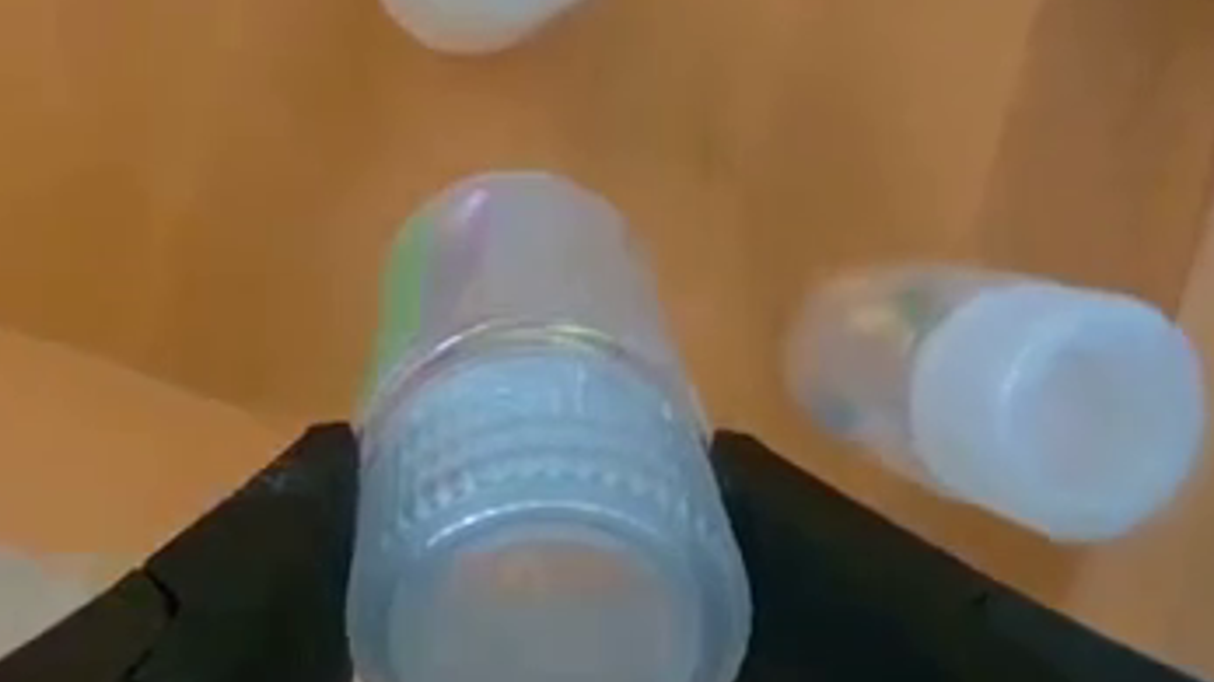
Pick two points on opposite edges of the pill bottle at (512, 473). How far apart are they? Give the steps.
True size ~ 2.9 cm
Endpoints: (358, 473), (715, 473)
Apparent size = 715 - 358 = 357 px
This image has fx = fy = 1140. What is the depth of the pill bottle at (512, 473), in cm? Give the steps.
Distance = focal length * true size / apparent size = 1140 * 2.9 / 357 = 9.3 cm
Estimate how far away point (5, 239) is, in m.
0.190
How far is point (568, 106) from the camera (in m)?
0.196
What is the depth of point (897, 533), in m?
0.082
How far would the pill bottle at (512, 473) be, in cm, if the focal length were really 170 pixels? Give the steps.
Distance = focal length * true size / apparent size = 170 * 2.9 / 357 = 1.4 cm
